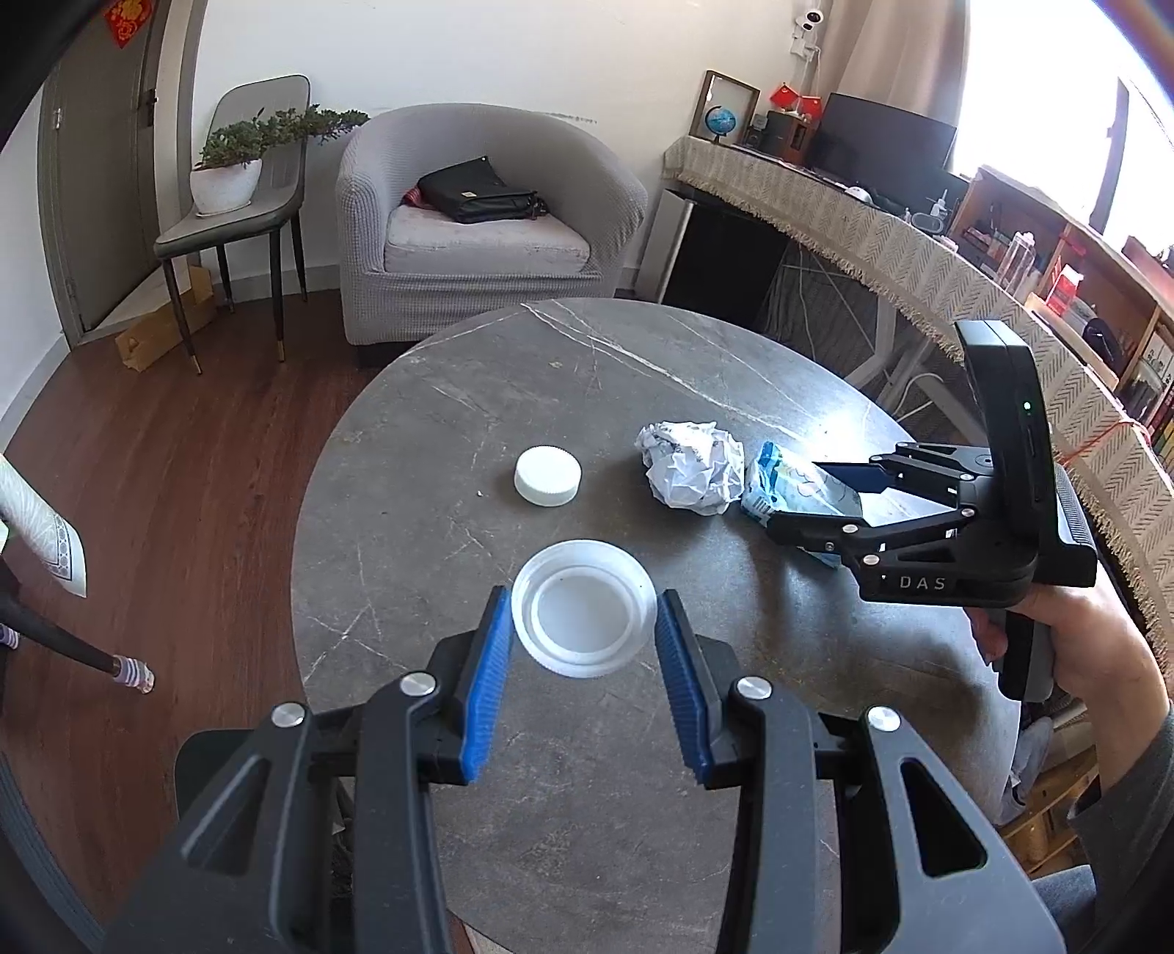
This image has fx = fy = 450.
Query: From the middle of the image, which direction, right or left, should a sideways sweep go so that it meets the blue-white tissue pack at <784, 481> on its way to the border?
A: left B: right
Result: B
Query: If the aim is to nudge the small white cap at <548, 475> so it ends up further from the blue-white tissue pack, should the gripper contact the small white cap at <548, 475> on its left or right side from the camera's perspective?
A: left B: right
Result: B
